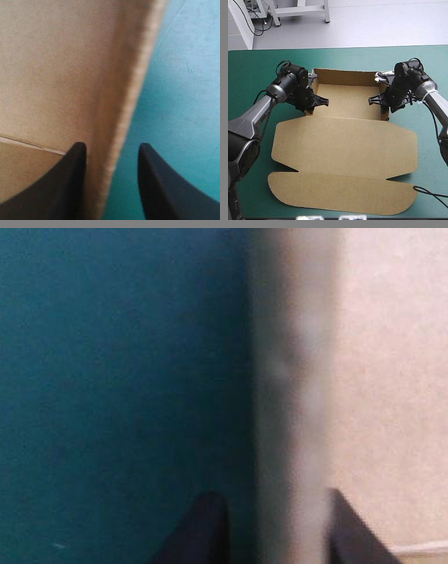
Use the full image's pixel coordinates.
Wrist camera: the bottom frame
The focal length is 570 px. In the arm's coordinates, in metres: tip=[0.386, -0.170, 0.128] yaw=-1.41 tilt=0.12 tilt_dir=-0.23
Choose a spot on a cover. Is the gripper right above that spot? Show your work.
Cover: pixel (62, 364)
Going straight down, the gripper lands at: (261, 452)
Offset right in the image: about -0.055 m
Offset up in the image: about 0.027 m
Image right, in the arm's axes = (cos(yaw), sin(yaw)) = (cos(-1.41), sin(-1.41)) = (0.160, -0.987)
Image up, in the arm's axes = (-sin(yaw), cos(yaw)) = (0.987, 0.160)
Move = offset right * image right + offset up * image up = -0.055 * (0.160, -0.987) + 0.027 * (0.987, 0.160) = (0.018, 0.059) m
New position = tip + move = (0.386, -0.170) + (0.018, 0.059) = (0.404, -0.111) m
Distance to move = sqrt(0.018^2 + 0.059^2) = 0.062 m
Lined up (within 0.02 m)? 0.062 >= 0.02, so no
